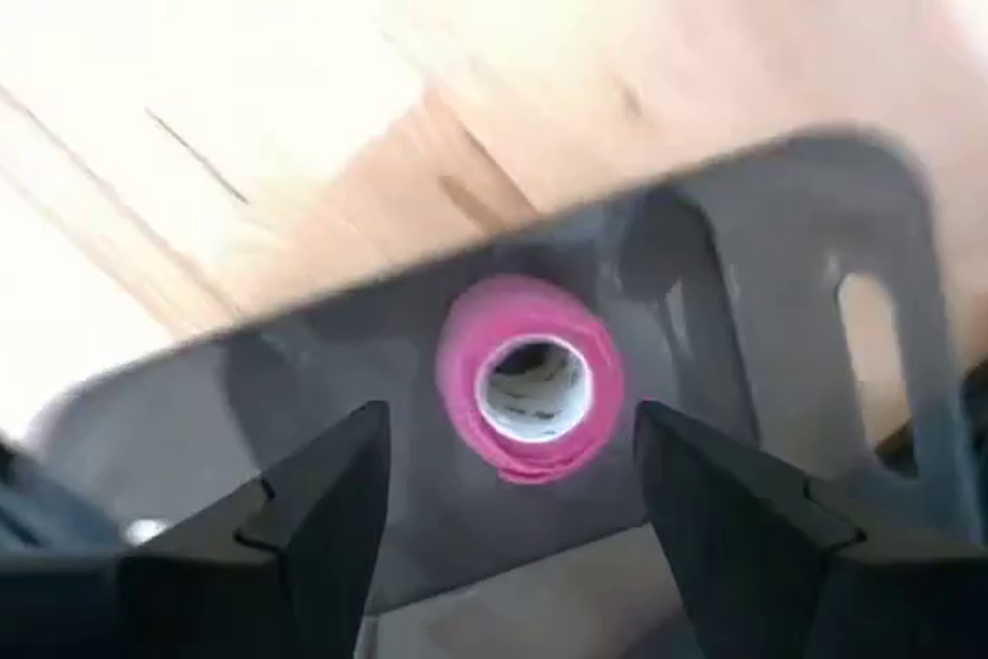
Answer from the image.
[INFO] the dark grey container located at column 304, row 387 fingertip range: 126 millimetres
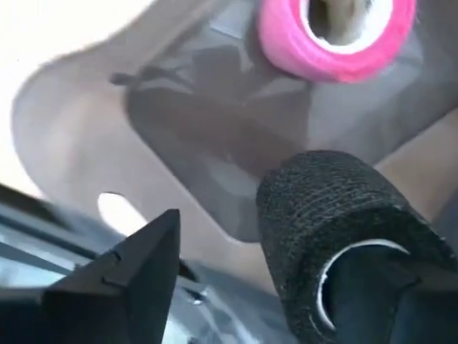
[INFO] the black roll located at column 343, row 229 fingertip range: 34 millimetres
